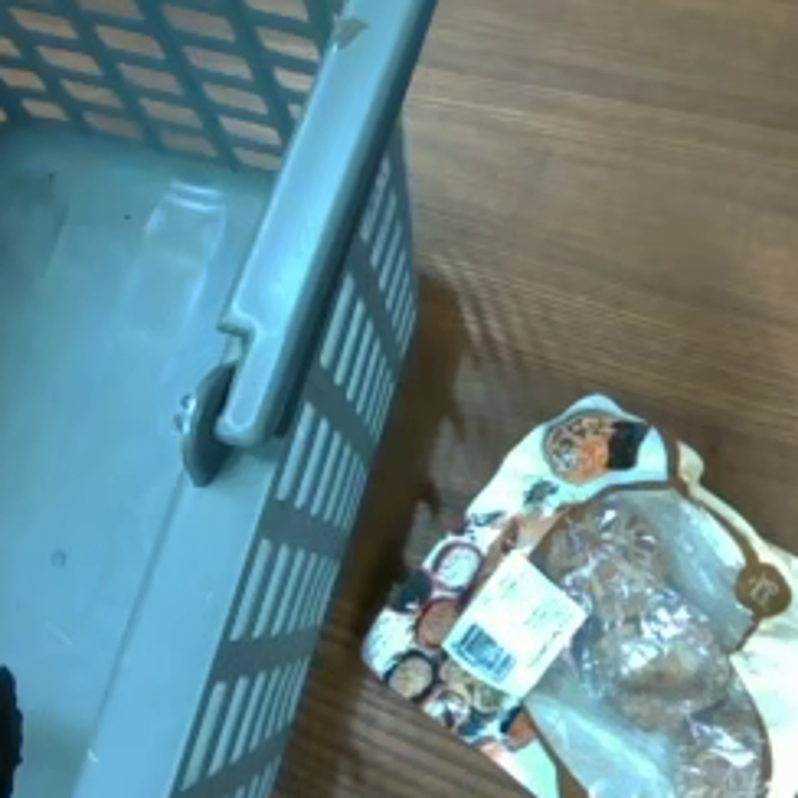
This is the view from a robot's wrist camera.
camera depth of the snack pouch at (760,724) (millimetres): 401
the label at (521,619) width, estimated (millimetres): 38
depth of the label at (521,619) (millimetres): 418
